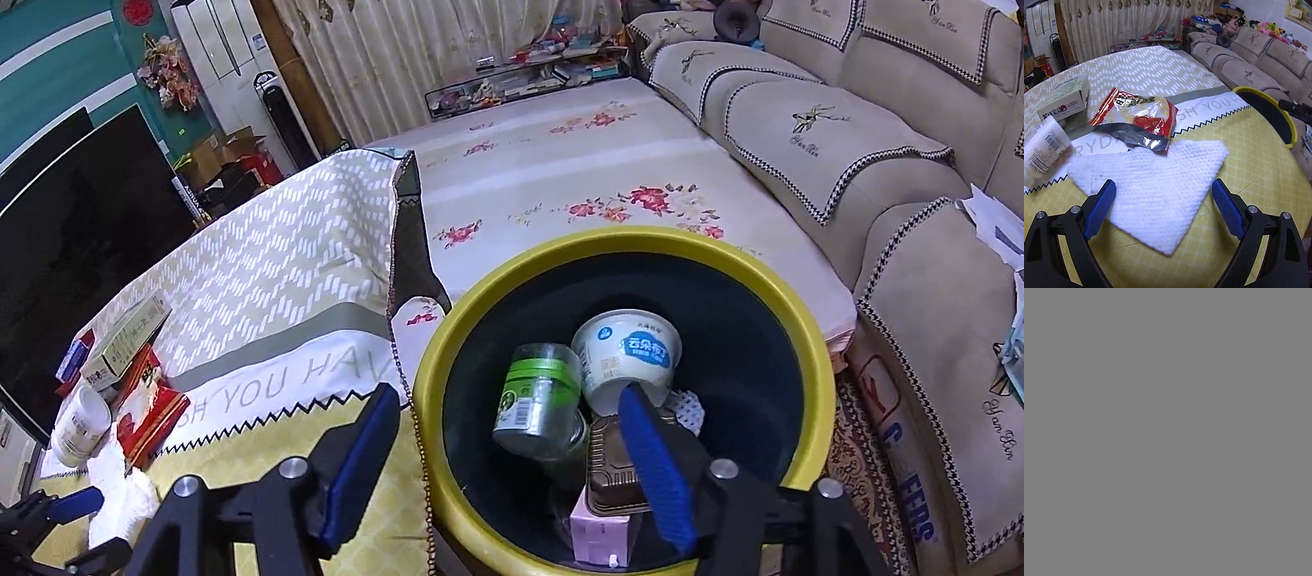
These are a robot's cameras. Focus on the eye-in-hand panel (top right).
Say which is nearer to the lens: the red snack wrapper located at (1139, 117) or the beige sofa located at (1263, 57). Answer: red snack wrapper
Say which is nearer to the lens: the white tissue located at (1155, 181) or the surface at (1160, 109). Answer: white tissue located at (1155, 181)
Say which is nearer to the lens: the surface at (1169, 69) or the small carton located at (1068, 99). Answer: small carton located at (1068, 99)
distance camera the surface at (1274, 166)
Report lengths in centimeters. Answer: 14.2
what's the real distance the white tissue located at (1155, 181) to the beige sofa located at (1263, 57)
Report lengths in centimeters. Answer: 192.1
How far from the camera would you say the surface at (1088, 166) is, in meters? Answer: 0.125
